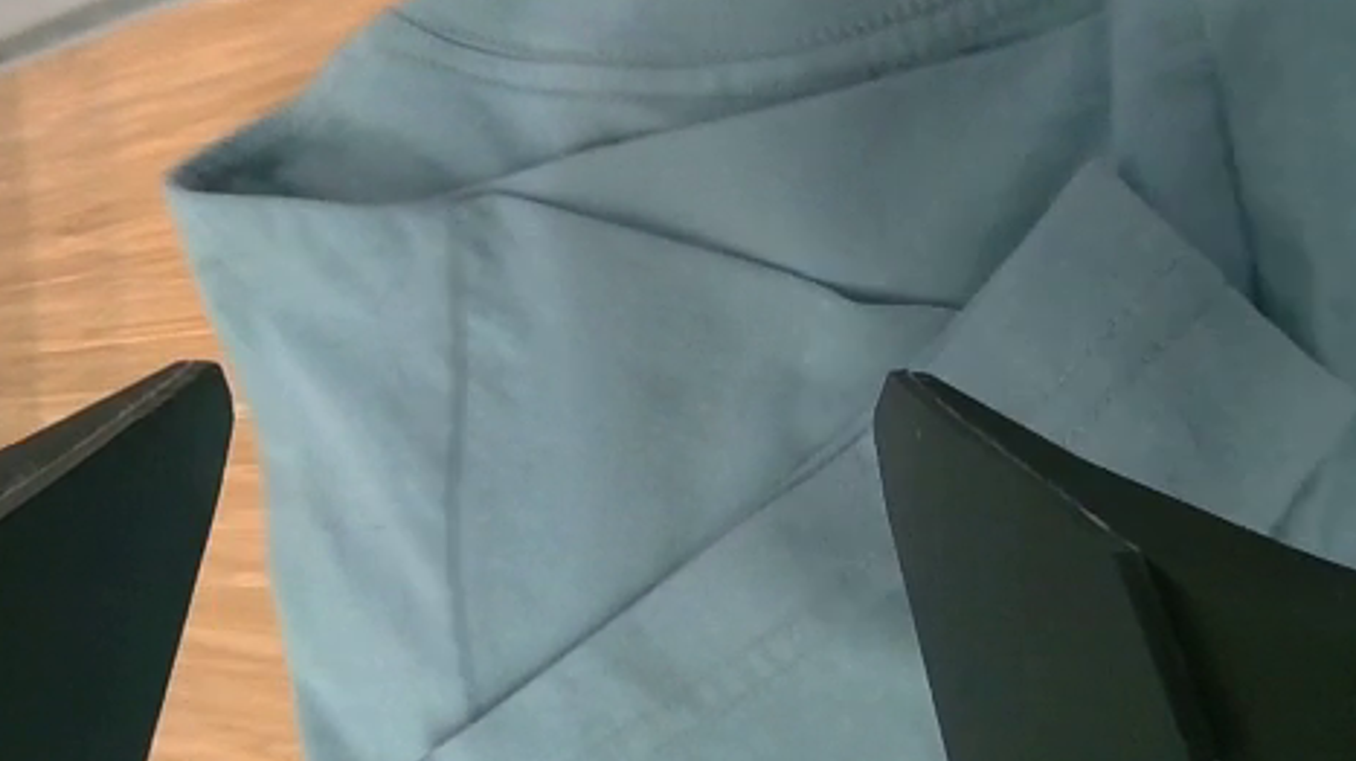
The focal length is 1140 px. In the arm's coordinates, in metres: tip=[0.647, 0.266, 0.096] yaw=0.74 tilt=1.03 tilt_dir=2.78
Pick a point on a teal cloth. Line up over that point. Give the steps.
Teal cloth: at (1099, 129)
Going straight down, the gripper lands at: (768, 360)
Error right in the image ≈ 0.054 m
Error up in the image ≈ 0.037 m
Image right, in the arm's axes = (cos(yaw), sin(yaw)) = (cos(0.74), sin(0.74)) = (0.738, 0.674)
Image up, in the arm's axes = (-sin(yaw), cos(yaw)) = (-0.674, 0.738)
Move = error right × image right + error up × image up = 0.054 × (0.738, 0.674) + 0.037 × (-0.674, 0.738) = (0.015, 0.064) m
Goal = tip + move = (0.647, 0.266) + (0.015, 0.064) = (0.662, 0.330) m
Distance to move = √(0.015² + 0.064²) = 0.066 m
Lined up already (within 0.02 m)? 0.066 ≥ 0.02, so no
